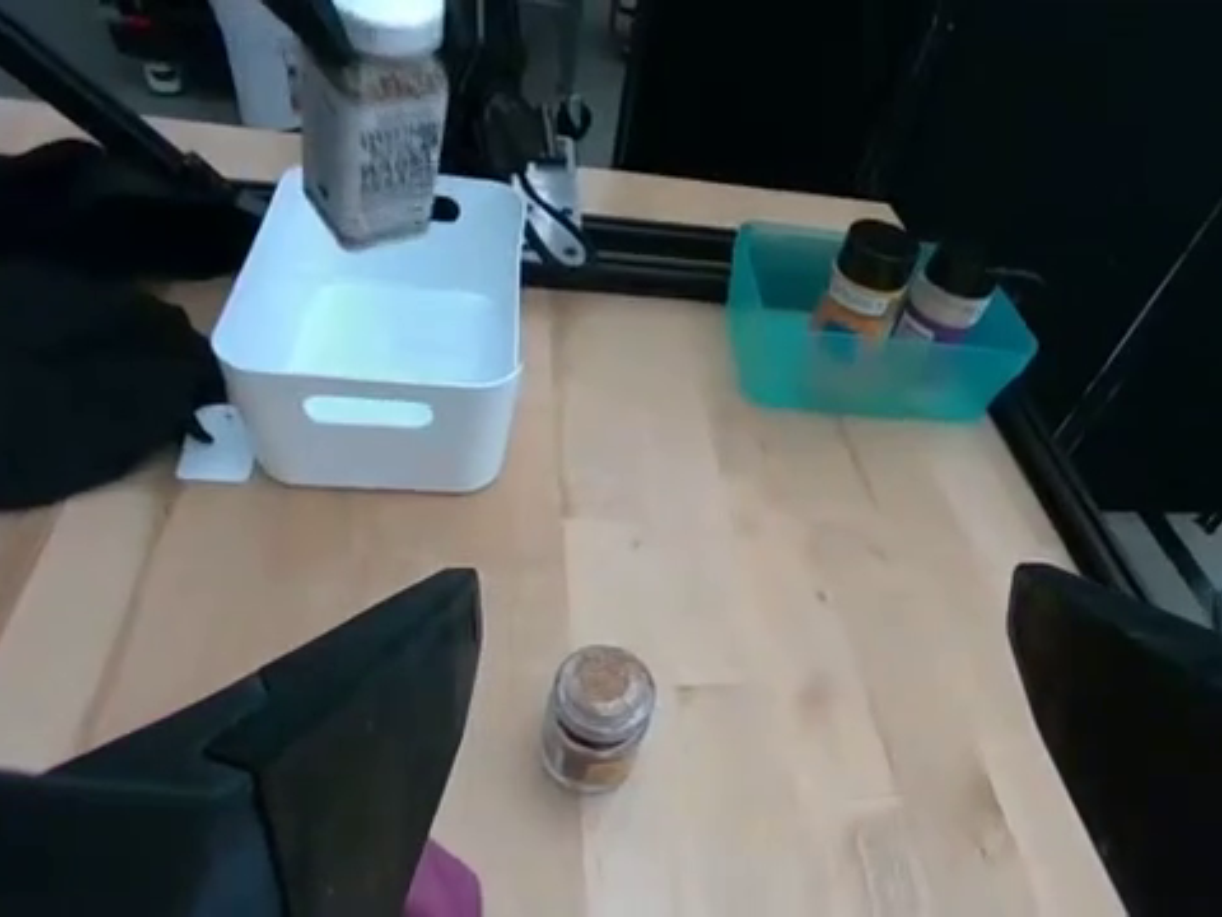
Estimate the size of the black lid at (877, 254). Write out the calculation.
Actual span: about 4.3 cm
Endpoints: (844, 242), (913, 268)
Apparent span = sqrt((913 - 844)^2 + (268 - 242)^2) = 74 px
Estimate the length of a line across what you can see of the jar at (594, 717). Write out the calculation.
Actual span: about 3.7 cm
Endpoints: (549, 705), (644, 732)
Apparent span = sqrt((644 - 549)^2 + (732 - 705)^2) = 99 px
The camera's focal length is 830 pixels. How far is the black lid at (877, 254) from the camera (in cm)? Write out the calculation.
Distance = focal length * actual span / apparent span = 830 * 4.3 / 74 = 48.2 cm
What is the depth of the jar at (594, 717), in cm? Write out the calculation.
Distance = focal length * actual span / apparent span = 830 * 3.7 / 99 = 31.0 cm
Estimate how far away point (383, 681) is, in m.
0.077
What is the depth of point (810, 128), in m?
1.276
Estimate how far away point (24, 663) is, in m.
0.330
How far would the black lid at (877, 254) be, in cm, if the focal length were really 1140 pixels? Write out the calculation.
Distance = focal length * actual span / apparent span = 1140 * 4.3 / 74 = 66.2 cm
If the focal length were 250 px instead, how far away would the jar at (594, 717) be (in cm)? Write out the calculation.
Distance = focal length * actual span / apparent span = 250 * 3.7 / 99 = 9.3 cm
